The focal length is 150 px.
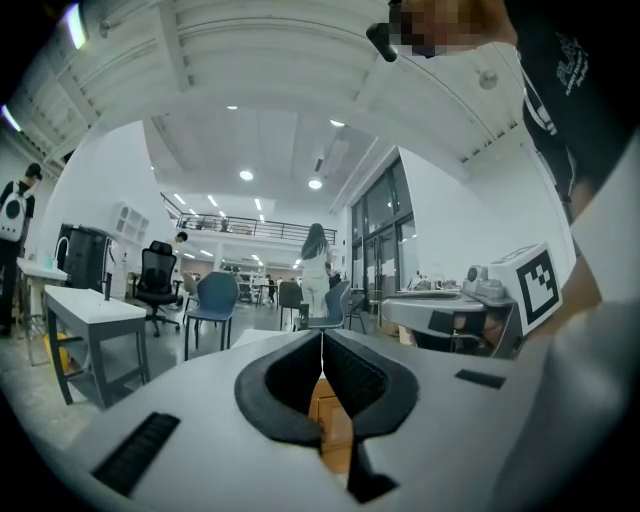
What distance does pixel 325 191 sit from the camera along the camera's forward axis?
6.236 m

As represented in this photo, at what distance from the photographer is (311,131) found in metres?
3.891

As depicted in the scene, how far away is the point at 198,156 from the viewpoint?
161.32 inches

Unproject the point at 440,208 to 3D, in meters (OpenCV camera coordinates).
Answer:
(2.177, -0.810, 2.256)

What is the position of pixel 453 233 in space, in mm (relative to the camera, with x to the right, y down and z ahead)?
(2185, -323, 1997)

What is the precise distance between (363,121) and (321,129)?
3.470m

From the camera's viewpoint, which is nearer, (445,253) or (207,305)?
(207,305)

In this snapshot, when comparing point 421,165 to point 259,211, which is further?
point 259,211

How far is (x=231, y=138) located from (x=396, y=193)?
5.481 meters

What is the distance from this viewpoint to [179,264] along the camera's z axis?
5045mm

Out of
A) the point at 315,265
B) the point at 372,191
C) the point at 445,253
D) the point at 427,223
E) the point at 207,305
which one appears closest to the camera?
the point at 207,305

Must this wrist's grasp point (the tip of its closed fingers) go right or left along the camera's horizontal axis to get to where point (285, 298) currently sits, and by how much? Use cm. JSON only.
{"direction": "left", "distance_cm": 53.5}

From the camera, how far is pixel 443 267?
2.126m

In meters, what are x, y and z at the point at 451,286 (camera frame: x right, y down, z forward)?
(1.594, 0.405, 1.476)

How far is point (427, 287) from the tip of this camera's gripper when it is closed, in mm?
2238

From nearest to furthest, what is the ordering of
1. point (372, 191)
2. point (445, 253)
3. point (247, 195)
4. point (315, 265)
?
point (315, 265), point (445, 253), point (372, 191), point (247, 195)

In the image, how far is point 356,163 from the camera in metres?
4.906

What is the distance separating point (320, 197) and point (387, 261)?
13.646ft

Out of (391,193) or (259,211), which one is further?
(259,211)

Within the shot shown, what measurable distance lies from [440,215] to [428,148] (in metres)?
1.276

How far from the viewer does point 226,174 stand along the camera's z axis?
5156 mm

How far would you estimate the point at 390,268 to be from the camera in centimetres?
387.5

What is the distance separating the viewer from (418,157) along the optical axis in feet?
8.849

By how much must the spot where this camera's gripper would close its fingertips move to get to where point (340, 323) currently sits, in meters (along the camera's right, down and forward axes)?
(0.167, 0.545, 1.103)

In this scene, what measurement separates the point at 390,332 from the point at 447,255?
1592mm

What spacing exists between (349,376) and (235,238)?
6.514 metres

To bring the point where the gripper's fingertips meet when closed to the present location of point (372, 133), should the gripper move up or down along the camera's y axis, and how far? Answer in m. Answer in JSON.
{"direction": "up", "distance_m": 1.405}
